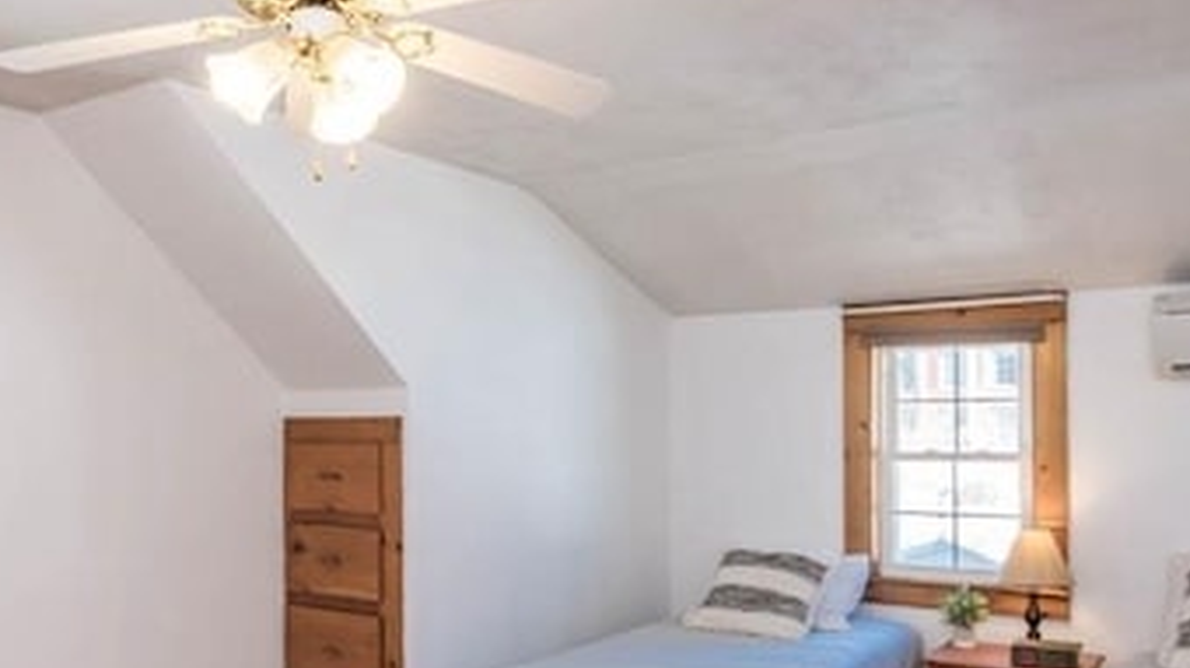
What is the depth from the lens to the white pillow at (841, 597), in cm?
461.7
